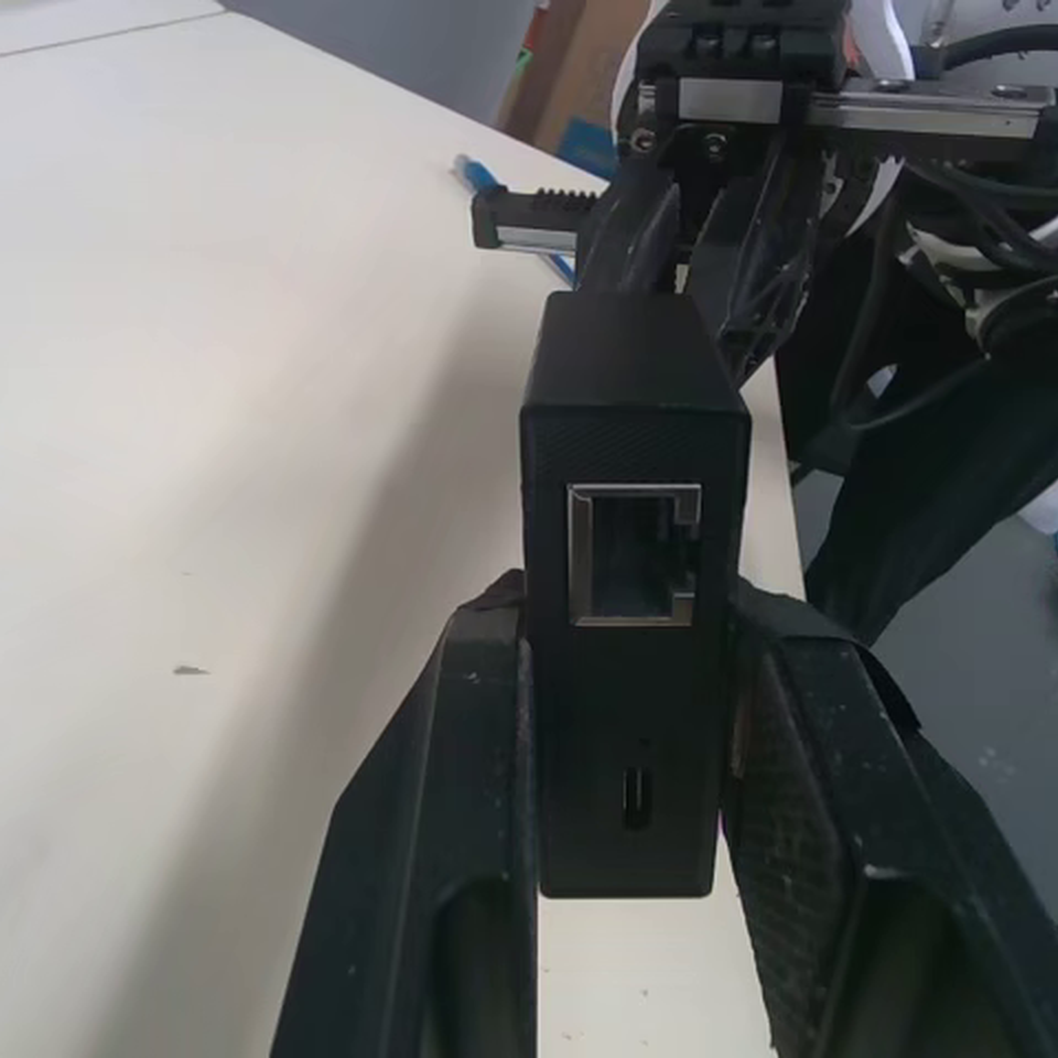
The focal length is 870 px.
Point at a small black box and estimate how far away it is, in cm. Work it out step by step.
Location: (633, 574)
Endpoints: (530, 594), (728, 594)
Size in pixels = 728 - 530 = 198 px
Real size: about 1.8 cm
Distance from the camera = focal length * real size / size in pixels = 870 * 1.8 / 198 = 7.9 cm
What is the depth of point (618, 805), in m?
0.088
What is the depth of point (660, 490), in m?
0.078
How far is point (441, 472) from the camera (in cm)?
29.3
